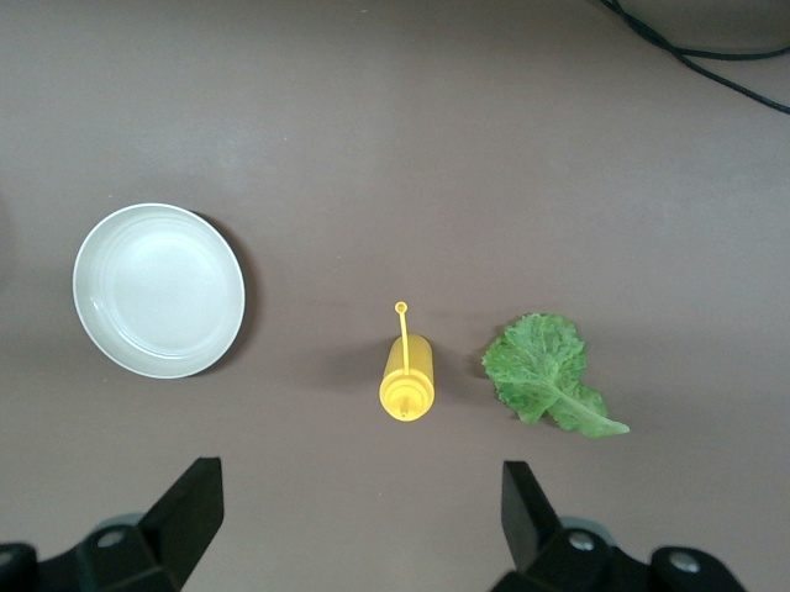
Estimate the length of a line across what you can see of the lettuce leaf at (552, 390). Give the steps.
Actual span: about 13.8 cm
Endpoints: (516, 322), (573, 430)
Span in pixels = sqrt((573 - 516)^2 + (430 - 322)^2) = 122 px
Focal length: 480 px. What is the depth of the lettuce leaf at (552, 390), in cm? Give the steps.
Depth = focal length * actual span / span in pixels = 480 * 13.8 / 122 = 54.3 cm
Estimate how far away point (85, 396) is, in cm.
58.3
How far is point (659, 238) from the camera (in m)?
0.517
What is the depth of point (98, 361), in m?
0.575
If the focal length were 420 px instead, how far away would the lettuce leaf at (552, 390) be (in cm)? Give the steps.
Depth = focal length * actual span / span in pixels = 420 * 13.8 / 122 = 47.5 cm
